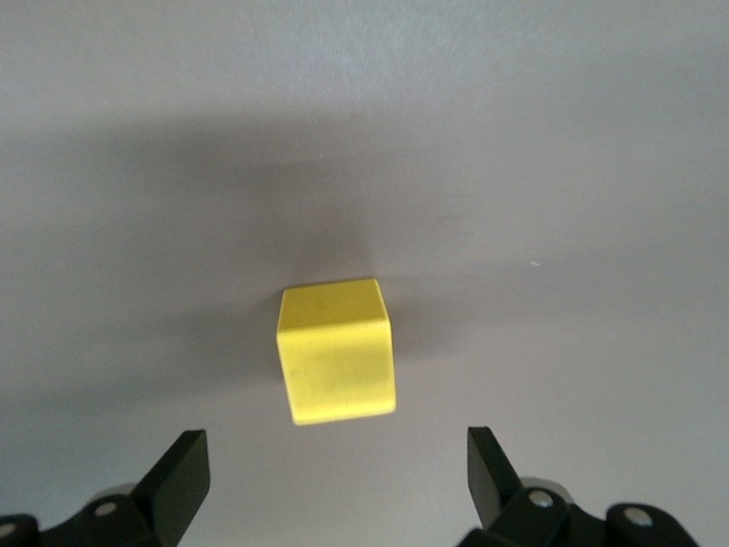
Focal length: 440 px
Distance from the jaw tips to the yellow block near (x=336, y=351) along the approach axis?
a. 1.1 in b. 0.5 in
a
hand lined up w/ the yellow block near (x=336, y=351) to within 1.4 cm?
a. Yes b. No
b
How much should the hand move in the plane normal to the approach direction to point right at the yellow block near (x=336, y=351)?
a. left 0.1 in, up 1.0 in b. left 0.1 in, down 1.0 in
a
